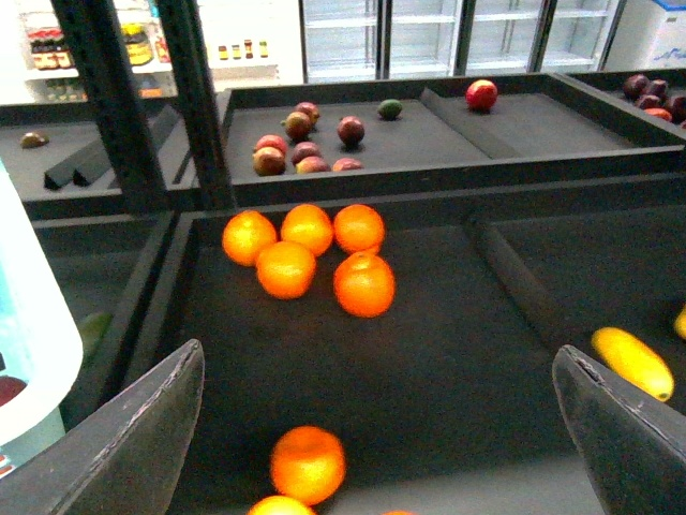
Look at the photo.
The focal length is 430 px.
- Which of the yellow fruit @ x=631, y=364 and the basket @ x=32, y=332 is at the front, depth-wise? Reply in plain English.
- Of the two, the yellow fruit @ x=631, y=364 and the basket @ x=32, y=332, the one nearest the camera is the basket.
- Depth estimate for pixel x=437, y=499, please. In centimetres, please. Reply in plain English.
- Along the camera's viewing axis, pixel x=437, y=499 is 44.4 centimetres out.
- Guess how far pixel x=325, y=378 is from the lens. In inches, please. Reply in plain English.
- Relative to the camera, pixel x=325, y=378 sits at a depth of 22.9 inches.
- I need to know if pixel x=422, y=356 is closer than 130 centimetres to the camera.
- yes
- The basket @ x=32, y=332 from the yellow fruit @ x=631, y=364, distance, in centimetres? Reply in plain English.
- The straight-line distance between the basket @ x=32, y=332 and the yellow fruit @ x=631, y=364 is 60.1 centimetres.
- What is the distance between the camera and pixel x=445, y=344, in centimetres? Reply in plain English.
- From where the picture was taken, pixel x=445, y=344 is about 62.8 centimetres away.
